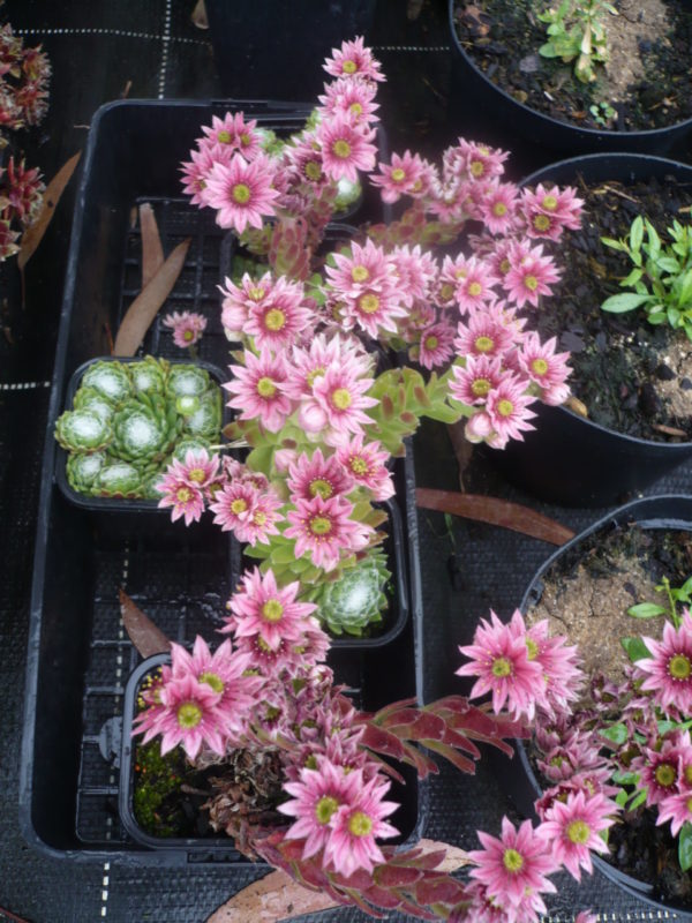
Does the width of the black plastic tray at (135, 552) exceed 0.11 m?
yes
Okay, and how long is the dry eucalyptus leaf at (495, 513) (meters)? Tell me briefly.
That's around 0.08 m.
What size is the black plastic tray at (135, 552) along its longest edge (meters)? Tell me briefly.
About 0.33 m.
